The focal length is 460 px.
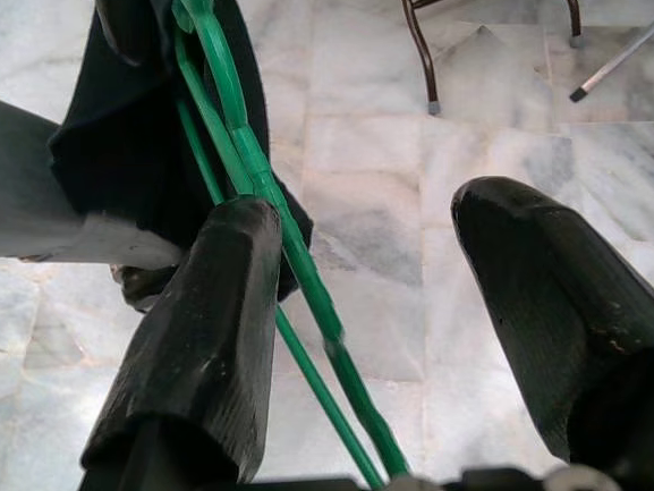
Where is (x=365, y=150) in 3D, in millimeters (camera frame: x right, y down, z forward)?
(82, -200, 962)

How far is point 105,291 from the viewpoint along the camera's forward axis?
840 millimetres

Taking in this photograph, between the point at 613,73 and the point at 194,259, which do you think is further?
the point at 613,73

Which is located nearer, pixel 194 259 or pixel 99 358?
pixel 194 259

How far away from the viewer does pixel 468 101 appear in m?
1.02

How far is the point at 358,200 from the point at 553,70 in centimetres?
59.2

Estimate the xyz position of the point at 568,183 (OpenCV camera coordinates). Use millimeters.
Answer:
(512, -132, 955)

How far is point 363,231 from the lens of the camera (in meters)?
0.90

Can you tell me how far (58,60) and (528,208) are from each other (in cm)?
118.0

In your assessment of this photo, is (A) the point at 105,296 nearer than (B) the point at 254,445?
No

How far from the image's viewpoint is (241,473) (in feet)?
0.24

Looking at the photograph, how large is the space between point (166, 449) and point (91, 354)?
0.85m

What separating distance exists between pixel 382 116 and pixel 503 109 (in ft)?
0.92

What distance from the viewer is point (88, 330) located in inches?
32.18

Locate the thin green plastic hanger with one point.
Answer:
[254,179]

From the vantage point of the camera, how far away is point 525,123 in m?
1.01

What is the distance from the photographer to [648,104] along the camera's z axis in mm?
1045

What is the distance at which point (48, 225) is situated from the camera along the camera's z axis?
0.788ft
